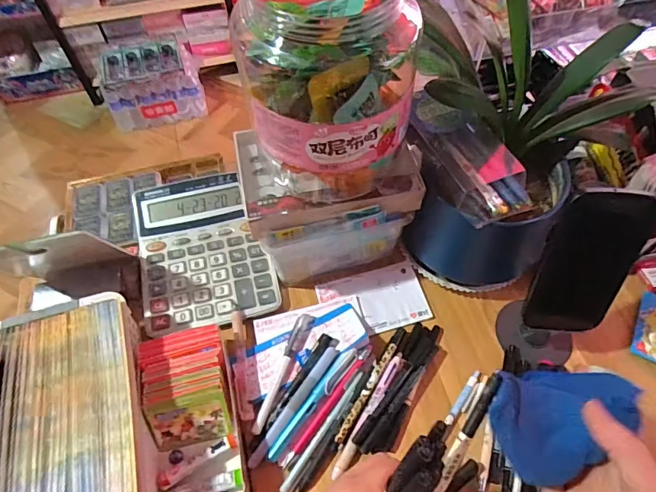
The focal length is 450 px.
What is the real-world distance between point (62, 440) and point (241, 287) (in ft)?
0.73

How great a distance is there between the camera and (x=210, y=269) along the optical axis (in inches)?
21.41

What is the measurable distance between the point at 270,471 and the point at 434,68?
45.9 cm

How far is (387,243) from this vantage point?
519 millimetres

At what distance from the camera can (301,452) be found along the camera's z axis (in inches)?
17.63

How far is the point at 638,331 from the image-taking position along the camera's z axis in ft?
1.67

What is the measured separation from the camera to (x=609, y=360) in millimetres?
495

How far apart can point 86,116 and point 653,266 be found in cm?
190.3

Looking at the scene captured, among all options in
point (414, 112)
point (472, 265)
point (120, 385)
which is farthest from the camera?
point (472, 265)

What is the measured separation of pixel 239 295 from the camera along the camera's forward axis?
1.741ft

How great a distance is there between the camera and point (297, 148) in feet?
1.22

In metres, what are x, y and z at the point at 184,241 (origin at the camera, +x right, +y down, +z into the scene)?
(-0.178, -0.005, 0.564)

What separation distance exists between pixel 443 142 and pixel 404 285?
18.2 centimetres

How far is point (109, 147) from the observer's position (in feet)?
5.68

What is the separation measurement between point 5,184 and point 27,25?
59.4 centimetres

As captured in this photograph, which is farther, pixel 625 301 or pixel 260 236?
pixel 625 301

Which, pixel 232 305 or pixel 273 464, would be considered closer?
pixel 273 464

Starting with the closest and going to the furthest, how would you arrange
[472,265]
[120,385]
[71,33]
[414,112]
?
[120,385]
[414,112]
[472,265]
[71,33]

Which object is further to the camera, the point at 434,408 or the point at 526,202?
the point at 434,408

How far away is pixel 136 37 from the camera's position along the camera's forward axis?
5.636ft

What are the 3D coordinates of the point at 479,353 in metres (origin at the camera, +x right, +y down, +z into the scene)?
(0.173, 0.123, 0.503)

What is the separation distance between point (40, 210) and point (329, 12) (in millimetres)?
1581

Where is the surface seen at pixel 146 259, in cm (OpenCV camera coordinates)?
(-21.9, 1.6, 54.9)
